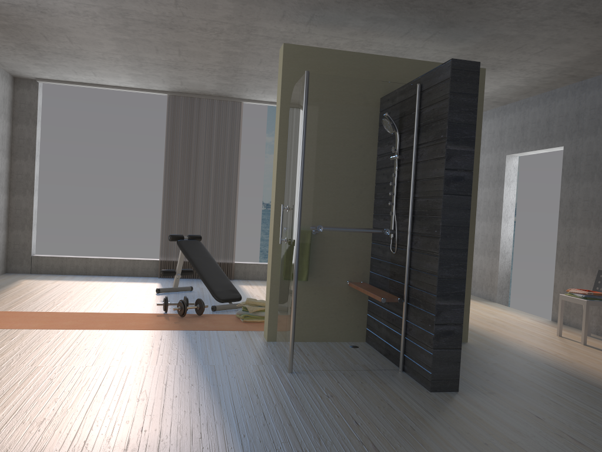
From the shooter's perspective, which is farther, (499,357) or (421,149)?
(499,357)

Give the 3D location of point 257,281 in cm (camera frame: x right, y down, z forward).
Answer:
(-68, 85, 811)

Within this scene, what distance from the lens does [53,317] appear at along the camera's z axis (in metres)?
4.85

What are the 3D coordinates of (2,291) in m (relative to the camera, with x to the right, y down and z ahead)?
(-3.47, 0.75, 6.05)

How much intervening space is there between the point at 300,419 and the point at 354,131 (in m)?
1.92

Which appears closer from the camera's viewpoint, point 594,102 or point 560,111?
point 594,102

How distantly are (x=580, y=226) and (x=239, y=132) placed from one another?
4800mm

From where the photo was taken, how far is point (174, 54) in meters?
5.75

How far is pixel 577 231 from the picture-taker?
229 inches

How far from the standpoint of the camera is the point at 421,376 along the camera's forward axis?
351cm

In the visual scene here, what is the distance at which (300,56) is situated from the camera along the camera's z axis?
4.39 meters

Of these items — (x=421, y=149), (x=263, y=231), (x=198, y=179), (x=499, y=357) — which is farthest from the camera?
(x=263, y=231)

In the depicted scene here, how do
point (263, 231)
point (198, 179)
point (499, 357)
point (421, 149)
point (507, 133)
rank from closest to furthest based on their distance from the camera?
point (421, 149), point (499, 357), point (507, 133), point (198, 179), point (263, 231)

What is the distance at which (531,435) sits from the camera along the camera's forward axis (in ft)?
9.13

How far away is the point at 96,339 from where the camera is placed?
420cm

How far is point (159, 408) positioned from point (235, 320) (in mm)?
2321

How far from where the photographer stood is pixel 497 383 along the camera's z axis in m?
3.64

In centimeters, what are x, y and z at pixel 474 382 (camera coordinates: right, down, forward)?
(121, 109, 364)

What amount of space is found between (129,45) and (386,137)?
129 inches

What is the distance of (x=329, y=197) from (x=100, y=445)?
2047mm

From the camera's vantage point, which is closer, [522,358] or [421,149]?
[421,149]

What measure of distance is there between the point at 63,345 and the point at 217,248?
13.3 feet

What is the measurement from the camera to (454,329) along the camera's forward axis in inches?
134
